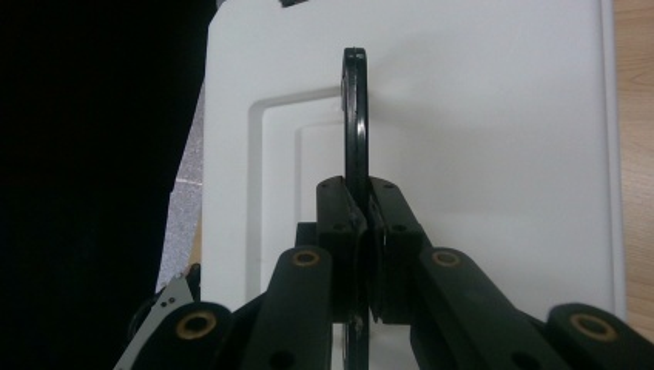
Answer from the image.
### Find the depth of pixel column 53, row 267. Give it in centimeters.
90.0 cm

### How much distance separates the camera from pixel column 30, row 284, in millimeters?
862 mm

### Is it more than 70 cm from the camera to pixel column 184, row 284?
no

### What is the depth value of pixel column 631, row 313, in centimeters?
23.6 cm

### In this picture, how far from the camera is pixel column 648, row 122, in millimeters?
249 mm

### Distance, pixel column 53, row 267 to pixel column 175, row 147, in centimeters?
47.7 cm

